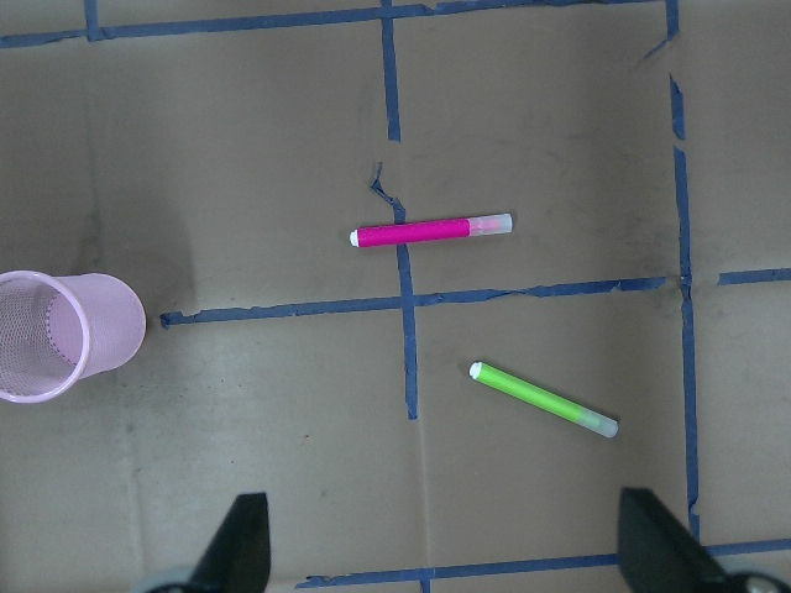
Q1. gap between jaw tips and the pink cup?
1: 43 cm 2: 13 cm 3: 7 cm 4: 24 cm
A1. 1

Q2. how far is the pink pen at (498, 222) off the gripper centerline, left or right?
1: left: 7 cm 2: right: 7 cm
A2. 2

Q3. I want to know the distance between the gripper fingertips and the green pen at (485, 373).
1: 7 cm 2: 16 cm 3: 32 cm
A3. 3

Q4. How far into the scene is the pink pen at (498, 222), counting from the camera?
1: 30 cm 2: 48 cm
A4. 2

